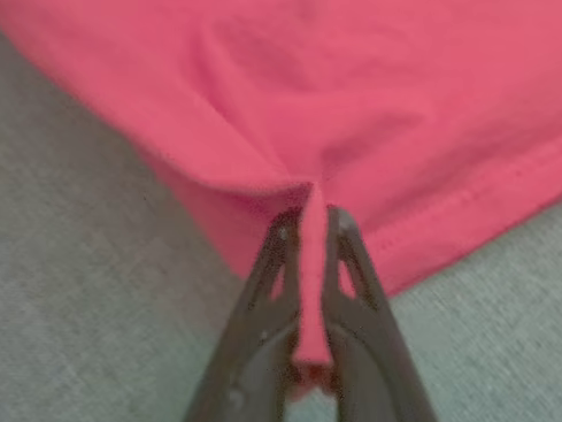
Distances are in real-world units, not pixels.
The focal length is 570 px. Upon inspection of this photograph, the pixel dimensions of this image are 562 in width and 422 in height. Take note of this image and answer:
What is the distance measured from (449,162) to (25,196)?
125 mm

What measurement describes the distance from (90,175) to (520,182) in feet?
0.42

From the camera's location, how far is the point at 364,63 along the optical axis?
6.98 inches

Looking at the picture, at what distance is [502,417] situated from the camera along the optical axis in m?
0.16

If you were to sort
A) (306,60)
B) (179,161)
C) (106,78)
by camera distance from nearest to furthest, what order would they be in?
(179,161), (106,78), (306,60)

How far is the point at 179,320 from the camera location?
15.8 cm

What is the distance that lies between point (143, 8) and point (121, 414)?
0.12 m

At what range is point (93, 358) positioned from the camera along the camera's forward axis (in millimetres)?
156

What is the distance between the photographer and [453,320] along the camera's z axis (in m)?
0.16

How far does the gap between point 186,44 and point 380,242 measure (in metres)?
0.08

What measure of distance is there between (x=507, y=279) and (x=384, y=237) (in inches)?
1.54

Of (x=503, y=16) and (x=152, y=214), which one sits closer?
(x=152, y=214)

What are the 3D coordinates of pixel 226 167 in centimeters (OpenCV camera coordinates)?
(-1.2, -1.0, 13.0)

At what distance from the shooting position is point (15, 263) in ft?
0.53

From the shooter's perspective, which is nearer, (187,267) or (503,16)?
(187,267)

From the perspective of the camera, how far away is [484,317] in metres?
0.16

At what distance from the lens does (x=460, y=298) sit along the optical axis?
0.535 ft

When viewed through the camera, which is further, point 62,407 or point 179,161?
point 62,407

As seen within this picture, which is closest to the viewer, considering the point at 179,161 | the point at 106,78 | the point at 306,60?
the point at 179,161

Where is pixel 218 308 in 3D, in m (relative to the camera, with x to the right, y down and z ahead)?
(-0.017, 0.027, 0.159)

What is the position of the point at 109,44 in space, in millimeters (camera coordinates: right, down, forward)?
(-48, -47, 160)

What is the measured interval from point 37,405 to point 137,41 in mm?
104

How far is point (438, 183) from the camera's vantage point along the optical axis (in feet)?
0.55
